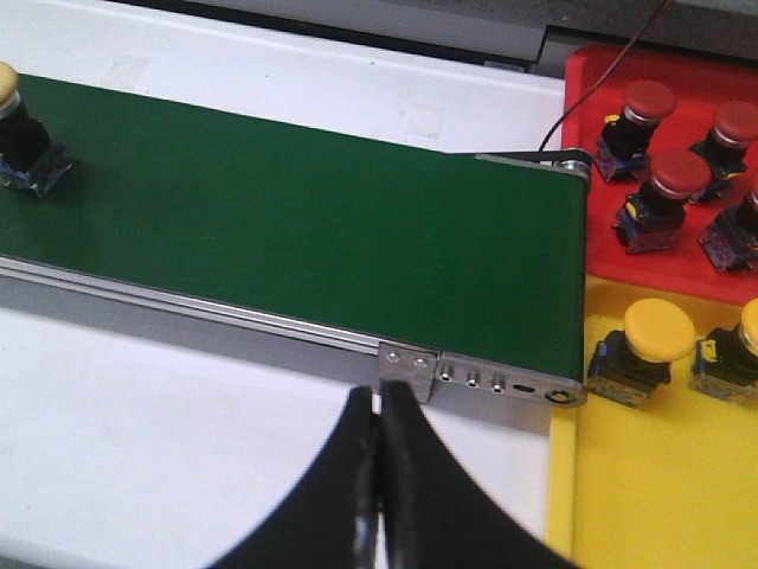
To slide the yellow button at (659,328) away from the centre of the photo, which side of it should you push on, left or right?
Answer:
Left.
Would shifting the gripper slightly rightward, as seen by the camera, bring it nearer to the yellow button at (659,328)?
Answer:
Yes.
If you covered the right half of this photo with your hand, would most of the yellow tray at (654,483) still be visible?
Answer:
No.
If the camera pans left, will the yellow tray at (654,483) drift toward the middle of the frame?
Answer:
No.
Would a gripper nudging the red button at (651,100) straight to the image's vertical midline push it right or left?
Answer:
Left.
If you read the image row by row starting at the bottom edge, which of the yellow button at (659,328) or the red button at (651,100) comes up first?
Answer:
The yellow button.
